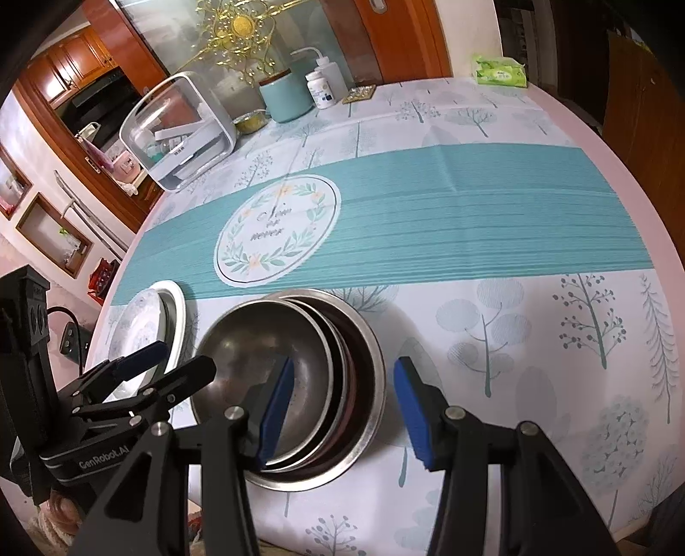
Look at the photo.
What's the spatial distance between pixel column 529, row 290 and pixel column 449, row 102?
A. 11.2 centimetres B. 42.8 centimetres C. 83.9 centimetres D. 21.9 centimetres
B
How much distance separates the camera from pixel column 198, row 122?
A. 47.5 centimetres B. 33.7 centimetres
A
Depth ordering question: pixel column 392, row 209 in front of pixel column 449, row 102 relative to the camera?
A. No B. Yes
B
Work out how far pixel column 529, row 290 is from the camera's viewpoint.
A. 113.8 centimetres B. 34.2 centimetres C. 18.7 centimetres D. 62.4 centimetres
C
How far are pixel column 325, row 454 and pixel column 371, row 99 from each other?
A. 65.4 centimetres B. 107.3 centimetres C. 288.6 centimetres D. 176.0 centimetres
A
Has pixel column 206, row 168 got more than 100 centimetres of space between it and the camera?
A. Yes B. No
B
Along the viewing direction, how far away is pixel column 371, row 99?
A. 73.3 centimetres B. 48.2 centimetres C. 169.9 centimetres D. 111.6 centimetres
B
